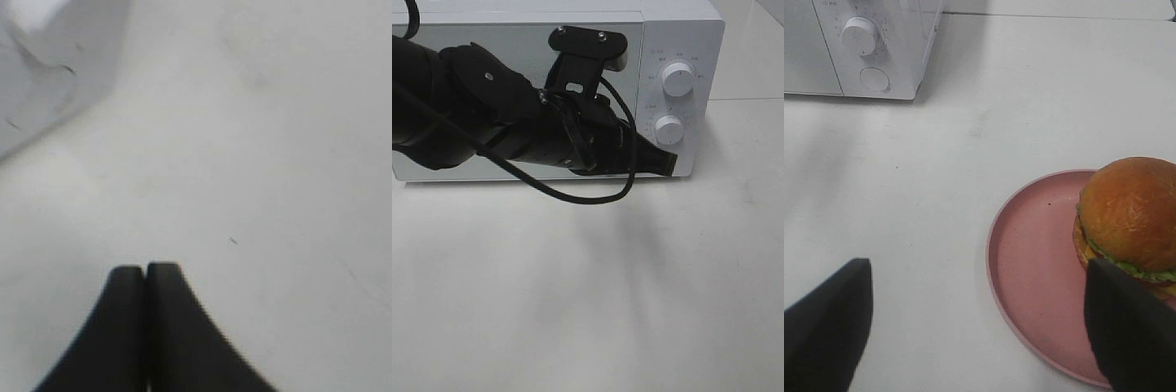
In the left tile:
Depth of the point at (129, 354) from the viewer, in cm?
8.7 cm
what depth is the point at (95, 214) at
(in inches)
12.0 in
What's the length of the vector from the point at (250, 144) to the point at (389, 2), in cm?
16.4 cm
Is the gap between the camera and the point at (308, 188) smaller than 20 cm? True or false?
false
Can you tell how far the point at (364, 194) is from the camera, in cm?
33.9 cm
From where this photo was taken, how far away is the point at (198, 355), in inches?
3.4 in
